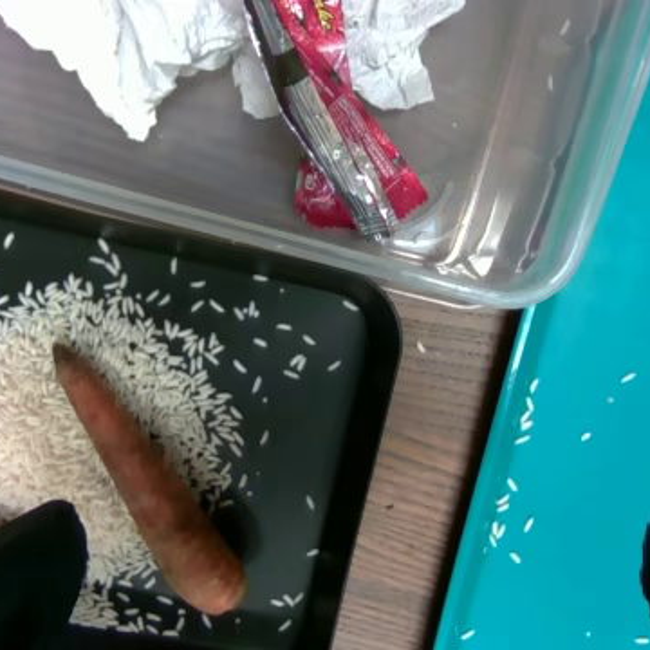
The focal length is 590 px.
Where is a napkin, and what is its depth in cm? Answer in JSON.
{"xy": [130, 44], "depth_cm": 19.8}
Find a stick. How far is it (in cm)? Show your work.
Location: (148, 479)
Edges: (54, 355), (230, 610)
Span in pixels = √((230 − 54)² + (610 − 355)²) = 310 px
Real span ≈ 12.4 cm
Distance = focal length × real span / span in pixels = 590 × 12.4 / 310 = 23.6 cm
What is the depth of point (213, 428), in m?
0.251
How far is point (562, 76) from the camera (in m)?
0.247
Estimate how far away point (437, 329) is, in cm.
25.7
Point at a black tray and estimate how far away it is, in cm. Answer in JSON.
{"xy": [327, 398], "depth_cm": 25.4}
